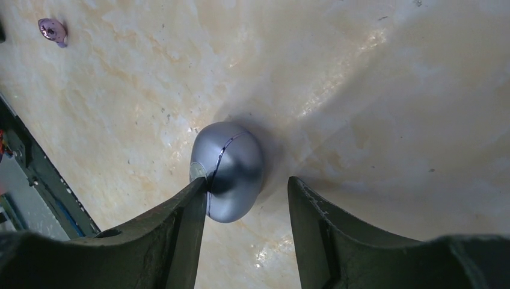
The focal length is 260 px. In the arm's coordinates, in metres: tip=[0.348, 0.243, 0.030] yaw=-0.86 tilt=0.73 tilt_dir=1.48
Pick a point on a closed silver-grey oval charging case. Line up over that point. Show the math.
Closed silver-grey oval charging case: pixel (229, 171)
Where the gripper would land: (248, 182)
Offset right in the picture ≈ -0.006 m
Offset up in the picture ≈ 0.009 m
Picture right, in the arm's axes = (cos(yaw), sin(yaw)) = (cos(-0.86), sin(-0.86)) = (0.652, -0.758)
Picture up, in the arm's axes = (-sin(yaw), cos(yaw)) = (0.758, 0.652)
Move = offset right · picture right + offset up · picture up = -0.006 · (0.652, -0.758) + 0.009 · (0.758, 0.652) = (0.003, 0.010) m
Goal = tip + move = (0.348, 0.243) + (0.003, 0.010) = (0.351, 0.253) m
Distance to move = √(0.003² + 0.010²) = 0.010 m
Lined up to begin with (within 0.02 m)? 0.010 < 0.02, so yes
